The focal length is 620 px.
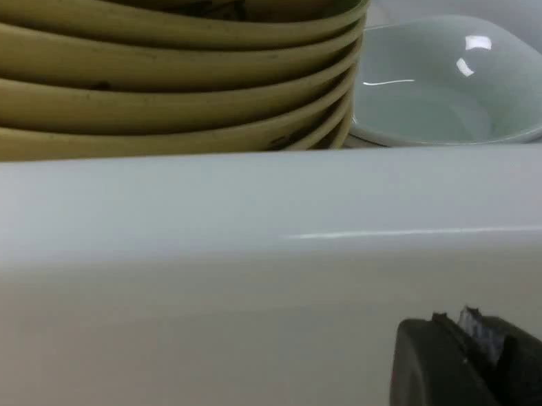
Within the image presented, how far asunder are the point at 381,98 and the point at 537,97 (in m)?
0.078

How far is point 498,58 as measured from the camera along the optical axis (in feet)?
1.179

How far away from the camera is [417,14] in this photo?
511mm

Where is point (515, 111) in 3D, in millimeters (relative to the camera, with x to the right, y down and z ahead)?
(125, -47, 335)

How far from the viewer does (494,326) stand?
0.369 ft

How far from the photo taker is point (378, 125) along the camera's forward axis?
1.135 ft

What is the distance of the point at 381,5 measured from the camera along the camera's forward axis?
22.68 inches

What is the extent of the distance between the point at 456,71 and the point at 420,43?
0.028 metres

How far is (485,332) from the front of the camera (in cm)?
11.0

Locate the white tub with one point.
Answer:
(184, 263)

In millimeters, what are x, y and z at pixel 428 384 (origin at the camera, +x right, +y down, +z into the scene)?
(23, 27, 95)

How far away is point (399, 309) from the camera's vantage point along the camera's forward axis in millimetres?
147

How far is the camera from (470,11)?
439 mm

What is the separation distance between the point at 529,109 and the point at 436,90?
58mm
